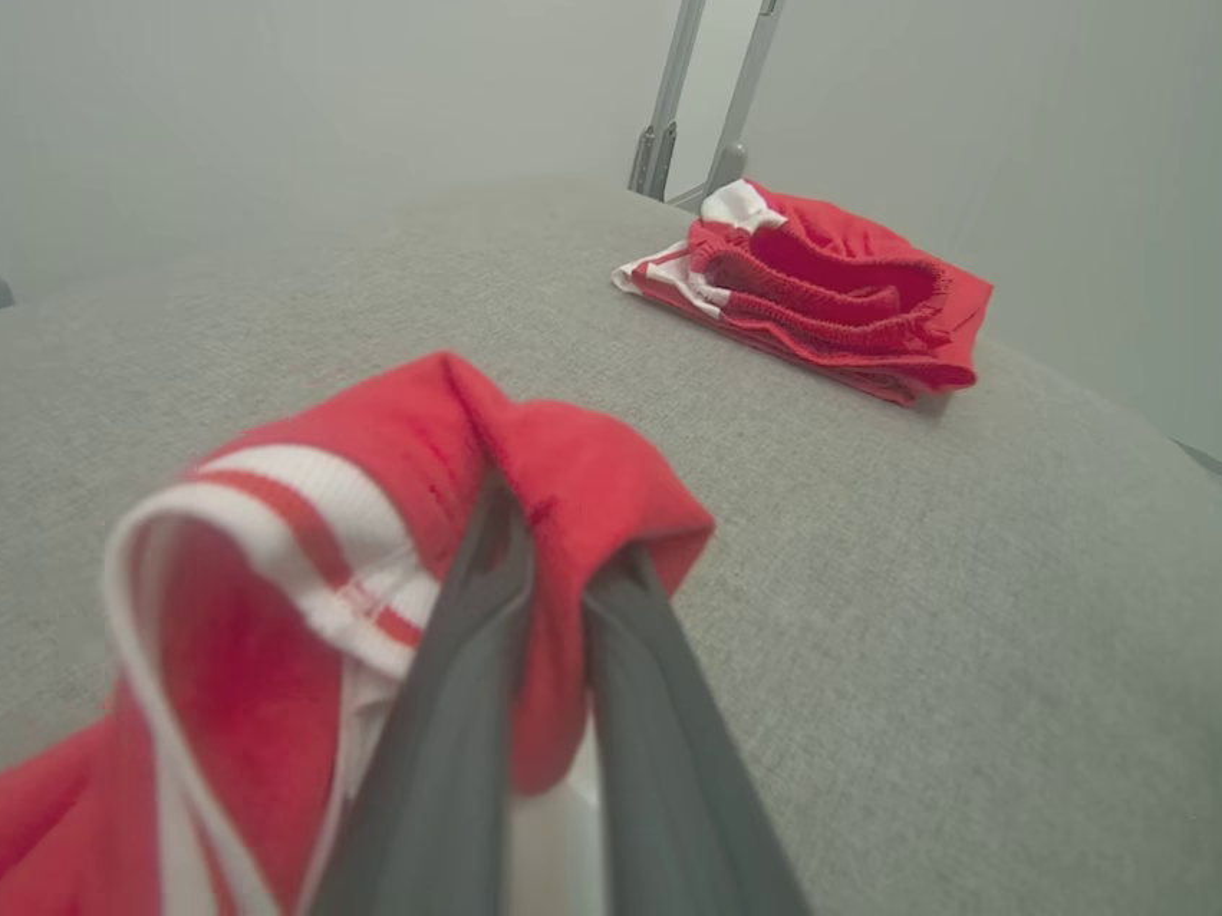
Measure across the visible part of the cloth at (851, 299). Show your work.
Physical span ~ 14.5 cm
Edge pixels: (688, 232), (972, 349)
Span in the image = sqrt((972 - 688)**2 + (349 - 232)**2) = 307 px
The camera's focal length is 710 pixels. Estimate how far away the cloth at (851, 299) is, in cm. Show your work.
Distance from the camera = focal length * physical span / span in the image = 710 * 14.5 / 307 = 33.5 cm
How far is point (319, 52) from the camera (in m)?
0.628
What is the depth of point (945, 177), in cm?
91.8
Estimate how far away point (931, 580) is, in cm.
23.0
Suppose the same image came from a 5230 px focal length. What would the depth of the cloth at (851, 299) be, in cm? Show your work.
Distance from the camera = focal length * physical span / span in the image = 5230 * 14.5 / 307 = 247.0 cm
